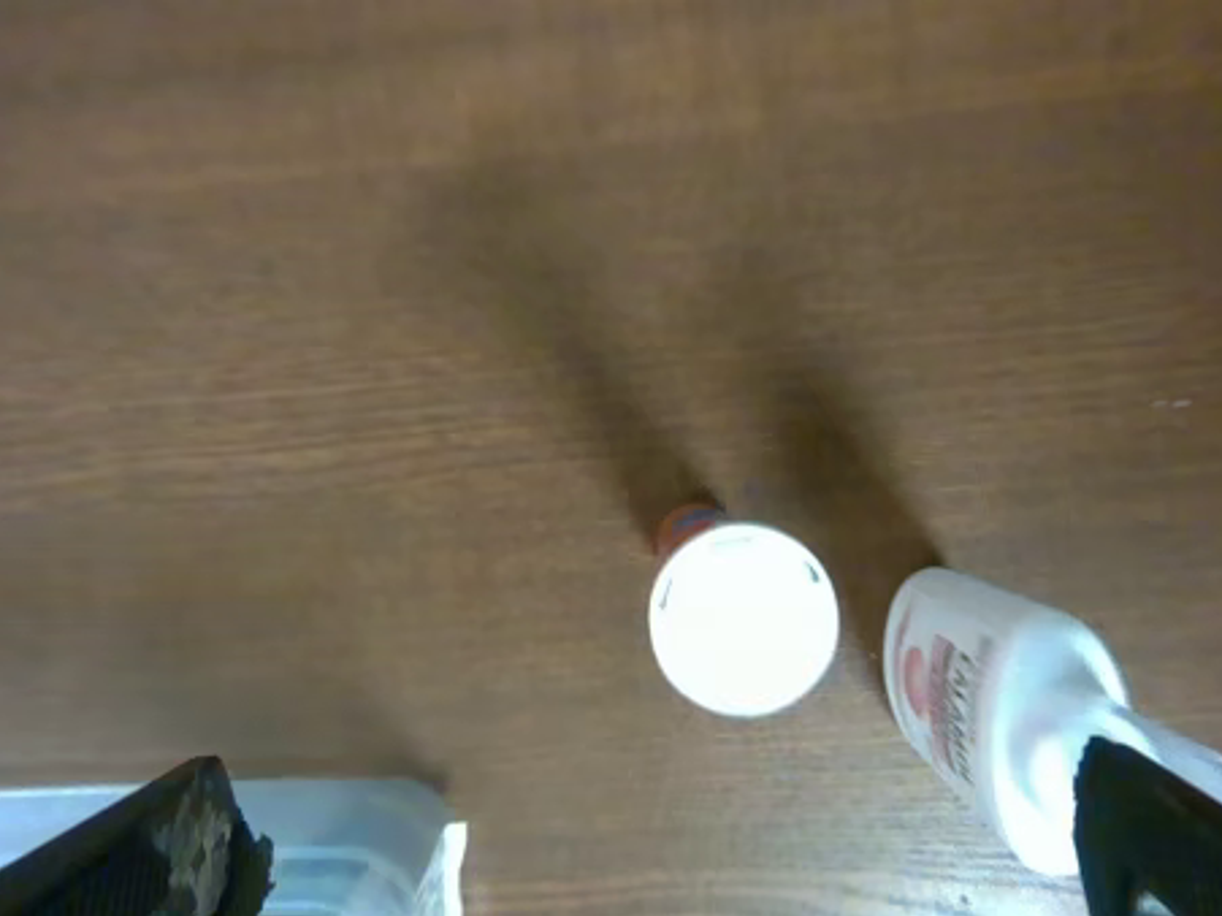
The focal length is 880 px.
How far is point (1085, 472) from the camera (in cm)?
29.1
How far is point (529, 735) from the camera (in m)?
0.299
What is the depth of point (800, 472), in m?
0.293
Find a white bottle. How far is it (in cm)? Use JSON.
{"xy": [1003, 678], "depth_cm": 20.2}
